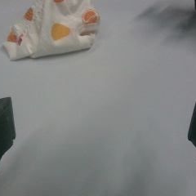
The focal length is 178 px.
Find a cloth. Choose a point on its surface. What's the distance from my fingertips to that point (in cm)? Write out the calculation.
Where the fingertips would meet: pixel (100, 109), depth ≈ 11.4 cm
Cloth: pixel (52, 28), depth ≈ 24.4 cm
Forward = object depth - fingertip depth = 24.4 - 11.4 = 13.0 cm
Right of the fingertips ≈ -5.4 cm
Down from the fingertips ≈ -10.4 cm
Total distance = sqrt(forward^2 + right^2 + down^2) = sqrt(13.0^2 + (-5.4)^2 + (-10.4)^2) = 17.5 cm
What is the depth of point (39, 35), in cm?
24.8
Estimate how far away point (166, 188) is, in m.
0.138
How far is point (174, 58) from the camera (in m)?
0.255
